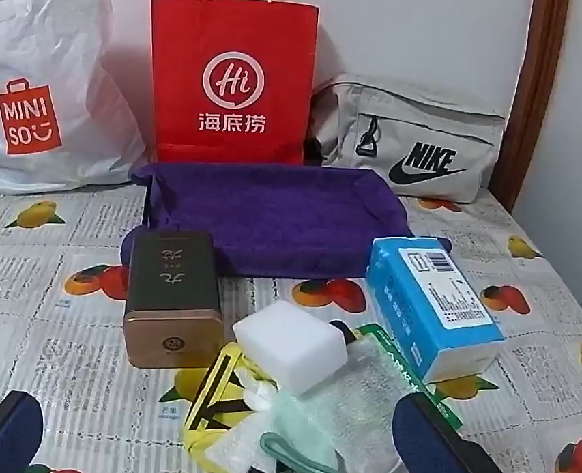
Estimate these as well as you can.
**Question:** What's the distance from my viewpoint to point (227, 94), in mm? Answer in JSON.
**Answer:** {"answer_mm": 570}

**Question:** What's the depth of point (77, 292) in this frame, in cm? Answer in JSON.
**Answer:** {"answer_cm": 39.6}

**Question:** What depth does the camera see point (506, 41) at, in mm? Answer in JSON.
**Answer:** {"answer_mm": 716}

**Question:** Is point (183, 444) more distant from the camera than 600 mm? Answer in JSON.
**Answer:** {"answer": false}

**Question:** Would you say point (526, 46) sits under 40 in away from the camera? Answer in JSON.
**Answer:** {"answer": true}

